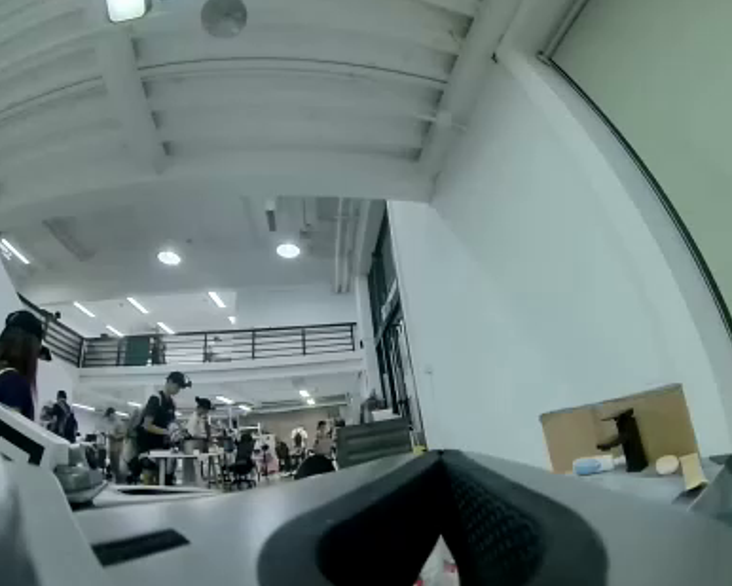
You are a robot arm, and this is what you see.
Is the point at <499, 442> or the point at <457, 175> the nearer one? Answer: the point at <499, 442>
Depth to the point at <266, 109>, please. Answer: 1.73m
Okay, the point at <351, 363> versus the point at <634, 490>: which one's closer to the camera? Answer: the point at <634, 490>
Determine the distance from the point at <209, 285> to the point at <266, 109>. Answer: 4.89m
